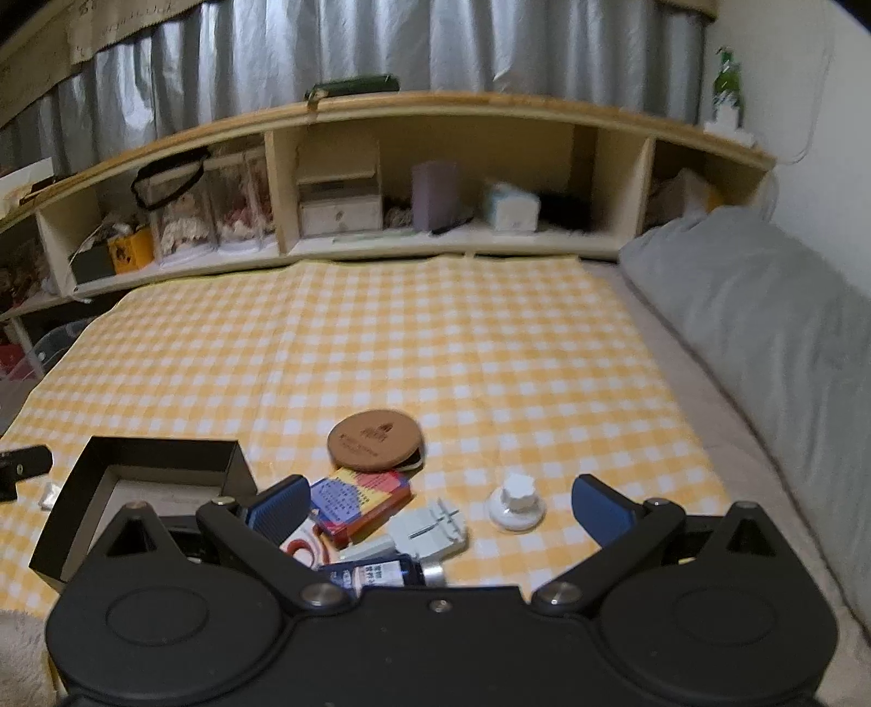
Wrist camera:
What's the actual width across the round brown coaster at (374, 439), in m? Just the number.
0.099
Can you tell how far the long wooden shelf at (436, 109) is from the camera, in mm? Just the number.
564
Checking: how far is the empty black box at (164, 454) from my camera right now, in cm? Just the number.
33.1
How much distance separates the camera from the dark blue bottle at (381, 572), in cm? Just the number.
25.6
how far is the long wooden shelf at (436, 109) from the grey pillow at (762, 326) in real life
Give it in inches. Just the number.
23.4
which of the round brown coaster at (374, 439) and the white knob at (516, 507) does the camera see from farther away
round brown coaster
